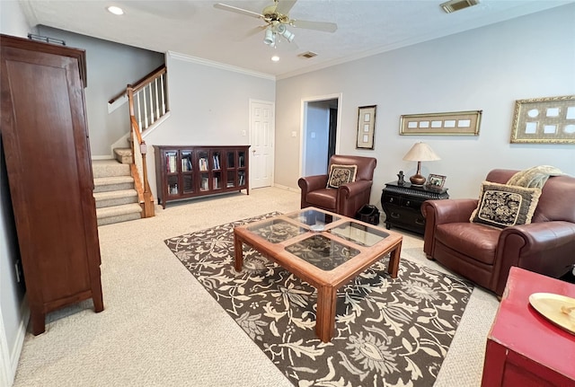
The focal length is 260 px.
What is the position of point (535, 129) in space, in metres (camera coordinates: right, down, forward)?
(2.61, -0.67, 2.70)

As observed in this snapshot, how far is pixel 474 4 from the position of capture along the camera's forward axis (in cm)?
257

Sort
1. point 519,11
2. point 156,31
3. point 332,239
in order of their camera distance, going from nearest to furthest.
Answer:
point 332,239 → point 519,11 → point 156,31

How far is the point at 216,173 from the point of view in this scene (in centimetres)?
491

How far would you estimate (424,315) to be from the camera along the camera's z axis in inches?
71.5

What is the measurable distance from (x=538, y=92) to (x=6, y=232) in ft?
15.0

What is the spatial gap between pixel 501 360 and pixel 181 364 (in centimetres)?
146

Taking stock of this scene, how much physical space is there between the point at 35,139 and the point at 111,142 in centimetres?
394

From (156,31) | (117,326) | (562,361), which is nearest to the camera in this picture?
(562,361)

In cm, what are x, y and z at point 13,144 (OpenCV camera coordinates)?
(-147, -27, 138)

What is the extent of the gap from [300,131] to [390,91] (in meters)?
2.07

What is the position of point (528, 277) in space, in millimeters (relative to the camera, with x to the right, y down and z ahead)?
(1290, 452, 1371)

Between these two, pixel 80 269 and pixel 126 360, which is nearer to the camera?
pixel 126 360

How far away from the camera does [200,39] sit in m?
3.78

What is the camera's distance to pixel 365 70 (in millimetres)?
4137

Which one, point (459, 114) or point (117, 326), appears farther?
point (459, 114)

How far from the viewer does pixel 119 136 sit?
193 inches

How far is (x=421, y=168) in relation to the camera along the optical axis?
11.9 feet

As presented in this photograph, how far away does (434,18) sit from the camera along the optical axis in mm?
2908

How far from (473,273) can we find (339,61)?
3.83 meters

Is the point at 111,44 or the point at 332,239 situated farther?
the point at 111,44

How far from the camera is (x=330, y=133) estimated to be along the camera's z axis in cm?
668

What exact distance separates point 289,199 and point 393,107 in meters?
2.42
